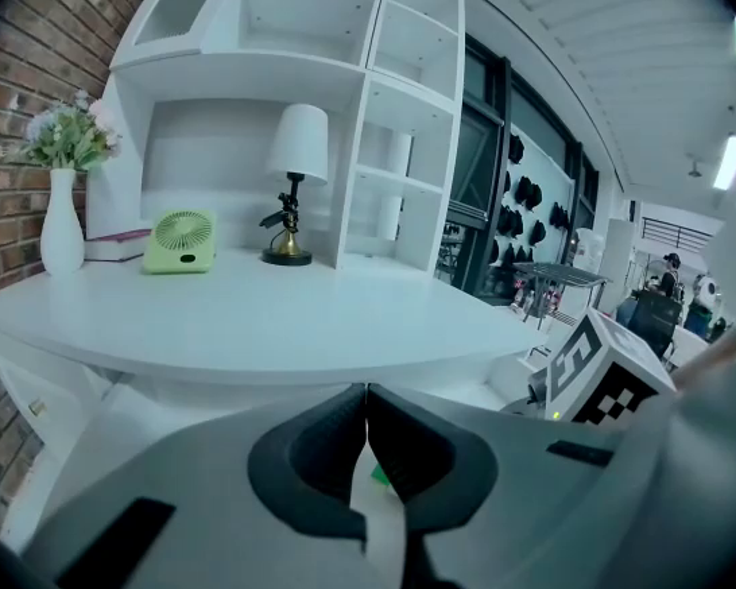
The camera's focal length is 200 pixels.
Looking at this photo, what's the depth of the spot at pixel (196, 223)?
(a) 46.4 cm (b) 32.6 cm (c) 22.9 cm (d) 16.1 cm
b
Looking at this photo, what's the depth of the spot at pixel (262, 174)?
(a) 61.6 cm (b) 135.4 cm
a
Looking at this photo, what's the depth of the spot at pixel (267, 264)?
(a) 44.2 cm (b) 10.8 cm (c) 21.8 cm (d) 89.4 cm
a
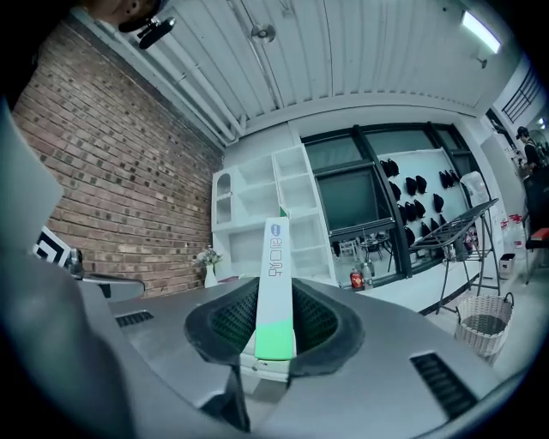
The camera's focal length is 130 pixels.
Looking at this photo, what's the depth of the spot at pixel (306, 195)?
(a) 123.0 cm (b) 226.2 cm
a
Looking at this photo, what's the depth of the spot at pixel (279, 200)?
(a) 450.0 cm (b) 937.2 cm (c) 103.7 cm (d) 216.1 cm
c
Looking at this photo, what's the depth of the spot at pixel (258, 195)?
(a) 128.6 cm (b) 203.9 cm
a
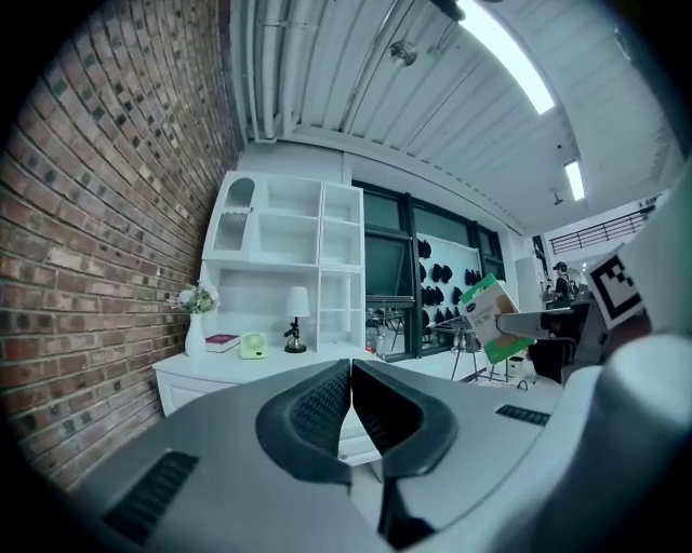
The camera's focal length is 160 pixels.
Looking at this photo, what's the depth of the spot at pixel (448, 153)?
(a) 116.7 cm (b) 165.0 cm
b
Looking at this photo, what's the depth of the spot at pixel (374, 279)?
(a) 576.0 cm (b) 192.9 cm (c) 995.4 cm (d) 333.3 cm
b
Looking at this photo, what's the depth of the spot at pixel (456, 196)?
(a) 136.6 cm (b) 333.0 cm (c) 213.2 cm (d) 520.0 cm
c
